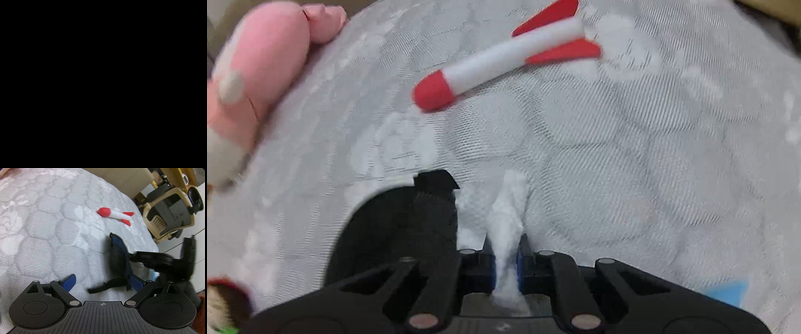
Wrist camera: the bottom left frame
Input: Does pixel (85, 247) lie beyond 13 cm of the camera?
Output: Yes.
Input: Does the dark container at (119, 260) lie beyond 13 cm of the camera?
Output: Yes.
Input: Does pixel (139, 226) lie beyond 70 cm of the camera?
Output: No.
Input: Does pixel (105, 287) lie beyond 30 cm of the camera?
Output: No.
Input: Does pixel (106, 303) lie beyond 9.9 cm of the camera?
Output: No.
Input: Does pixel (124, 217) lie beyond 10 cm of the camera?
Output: Yes.
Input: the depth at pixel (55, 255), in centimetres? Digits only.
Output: 15.1
